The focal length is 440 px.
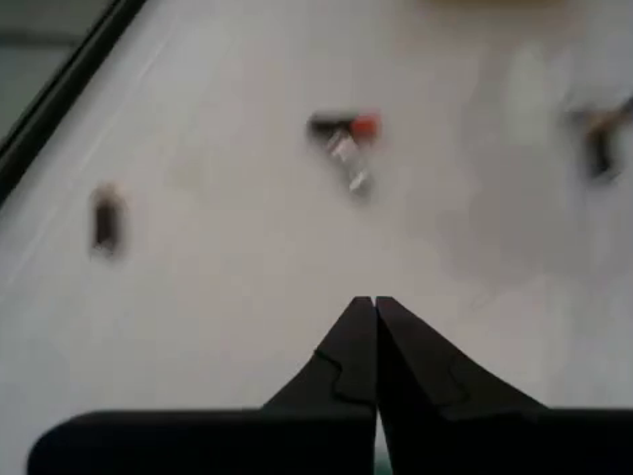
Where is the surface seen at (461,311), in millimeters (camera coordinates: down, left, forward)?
(40, -79, 234)

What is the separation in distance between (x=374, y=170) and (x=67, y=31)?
2.253m

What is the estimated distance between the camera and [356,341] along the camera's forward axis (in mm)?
78

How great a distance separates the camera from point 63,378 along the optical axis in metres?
0.254

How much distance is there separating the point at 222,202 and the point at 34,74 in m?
2.046

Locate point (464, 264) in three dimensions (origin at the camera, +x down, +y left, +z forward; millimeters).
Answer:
(15, -85, 247)

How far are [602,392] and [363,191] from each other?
170 mm

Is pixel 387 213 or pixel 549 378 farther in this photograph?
pixel 387 213

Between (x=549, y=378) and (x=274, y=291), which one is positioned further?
(x=274, y=291)

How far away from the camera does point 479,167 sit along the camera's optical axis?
0.277m

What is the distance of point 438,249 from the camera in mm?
254

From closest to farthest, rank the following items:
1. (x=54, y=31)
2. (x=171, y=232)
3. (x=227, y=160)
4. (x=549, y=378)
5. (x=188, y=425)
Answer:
(x=188, y=425) < (x=549, y=378) < (x=171, y=232) < (x=227, y=160) < (x=54, y=31)

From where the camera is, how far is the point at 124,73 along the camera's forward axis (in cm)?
38.9

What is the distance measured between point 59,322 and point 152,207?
93 millimetres

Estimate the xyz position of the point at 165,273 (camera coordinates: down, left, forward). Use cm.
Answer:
(2.3, 9.5, 27.8)

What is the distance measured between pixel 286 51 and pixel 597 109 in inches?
9.38

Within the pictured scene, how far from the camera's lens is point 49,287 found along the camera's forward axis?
0.288 metres

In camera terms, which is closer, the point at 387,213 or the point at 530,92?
the point at 387,213

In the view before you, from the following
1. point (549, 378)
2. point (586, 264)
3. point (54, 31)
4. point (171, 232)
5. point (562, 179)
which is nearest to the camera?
point (549, 378)

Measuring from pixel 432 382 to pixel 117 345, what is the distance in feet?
0.792

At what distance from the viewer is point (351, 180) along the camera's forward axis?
29.0cm

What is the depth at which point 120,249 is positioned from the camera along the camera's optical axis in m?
0.294

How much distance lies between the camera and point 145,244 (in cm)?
29.2
